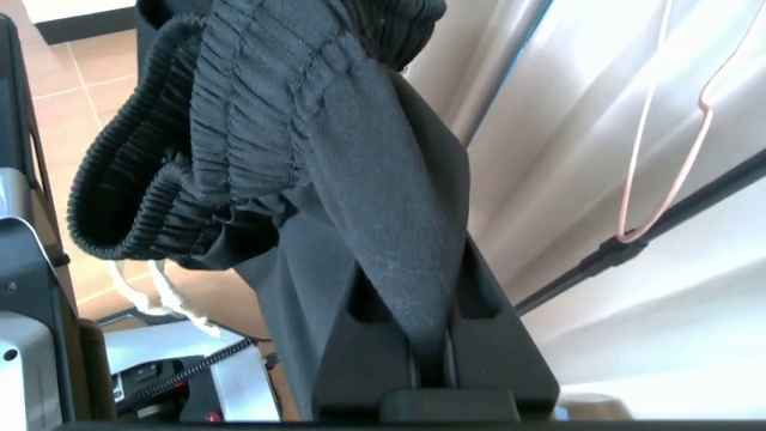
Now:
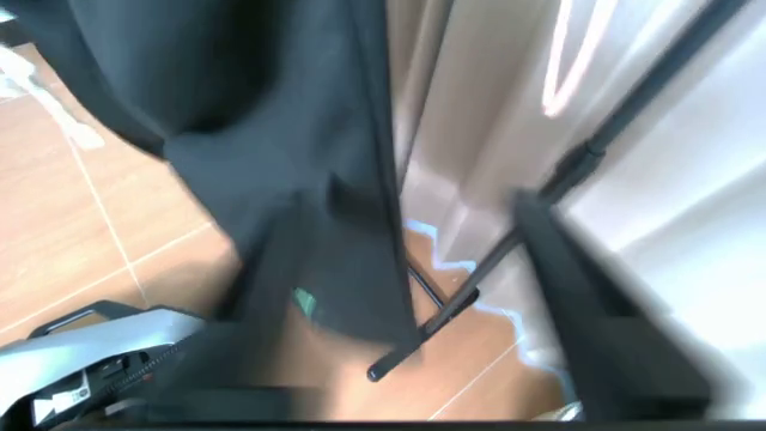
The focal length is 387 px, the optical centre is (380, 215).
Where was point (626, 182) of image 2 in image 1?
[647, 252]
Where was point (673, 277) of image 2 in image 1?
[683, 343]
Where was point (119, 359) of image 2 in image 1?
[153, 365]
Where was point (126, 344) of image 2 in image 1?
[162, 351]
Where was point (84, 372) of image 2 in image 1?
[119, 375]
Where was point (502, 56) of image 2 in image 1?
[545, 126]
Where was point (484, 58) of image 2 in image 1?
[528, 123]
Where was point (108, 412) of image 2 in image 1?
[140, 415]
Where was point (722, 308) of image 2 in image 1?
[727, 379]
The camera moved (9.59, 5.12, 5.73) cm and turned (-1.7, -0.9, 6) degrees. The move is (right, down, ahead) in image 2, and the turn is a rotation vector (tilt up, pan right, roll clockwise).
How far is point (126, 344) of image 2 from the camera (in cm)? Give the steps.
Match in image 1: (162, 351)
Lens distortion: small
Corrected for the turn = (162, 351) rotated by (1.7, 0.9, -6) degrees = (187, 358)
Shift in x = 187 - 126 = 61 px
Pixels from centre = 187 - 380 = -193 px
Depth = (focal length × move right - pixels from centre × move ahead) / shift = (387 × 9.59 - (-193) × 5.73) / 61 = (3711.33 - (-1105.89)) / 61 = 4817.22 / 61 = 79.0 cm
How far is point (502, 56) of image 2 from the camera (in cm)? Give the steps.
Match in image 1: (545, 126)
Lens distortion: small
Corrected for the turn = (545, 126) rotated by (1.7, 0.9, -6) degrees = (543, 96)
Shift in x = 543 - 502 = 41 px
Pixels from centre = 543 - 380 = 163 px
Depth = (focal length × move right - pixels from centre × move ahead) / shift = (387 × 9.59 - 163 × 5.73) / 41 = (3711.33 - 933.99) / 41 = 2777.34 / 41 = 67.7 cm
